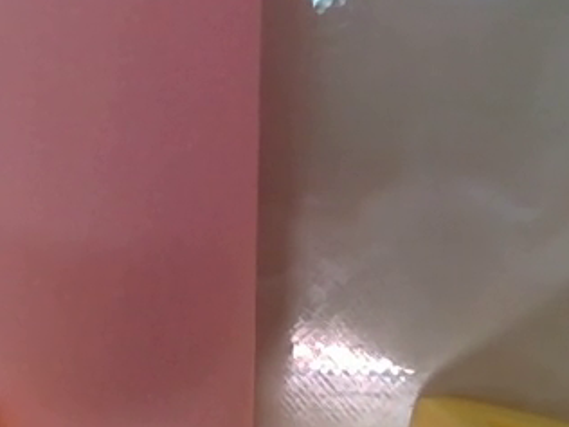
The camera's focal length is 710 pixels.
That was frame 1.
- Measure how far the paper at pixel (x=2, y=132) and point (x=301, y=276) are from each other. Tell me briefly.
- Estimated: 42 millimeters.
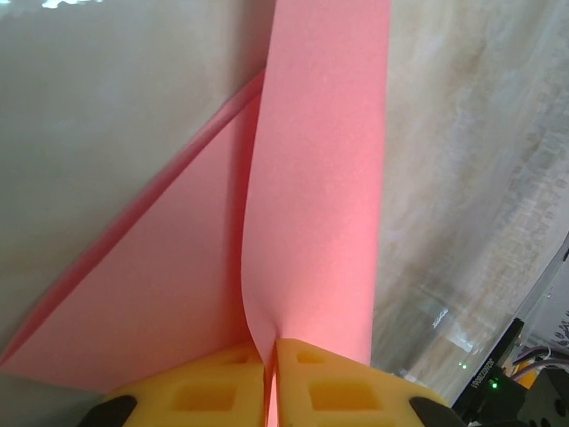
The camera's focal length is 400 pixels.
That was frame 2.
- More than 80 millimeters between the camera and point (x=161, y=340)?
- No
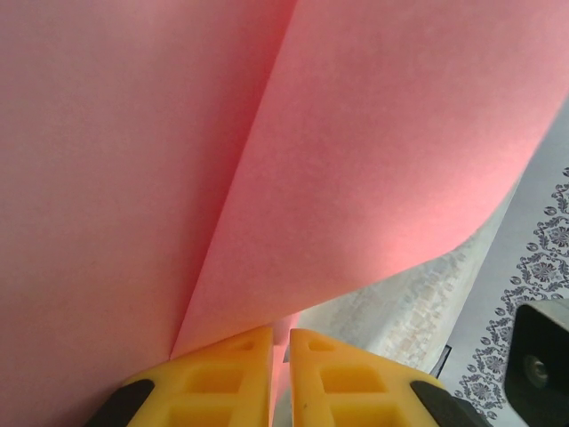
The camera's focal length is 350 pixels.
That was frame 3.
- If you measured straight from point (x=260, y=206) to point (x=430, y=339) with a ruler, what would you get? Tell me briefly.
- Approximately 363 millimeters.
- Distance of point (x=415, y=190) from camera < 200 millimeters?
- Yes
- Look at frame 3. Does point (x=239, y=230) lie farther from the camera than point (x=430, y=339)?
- No
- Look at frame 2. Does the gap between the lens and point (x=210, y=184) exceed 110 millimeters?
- No
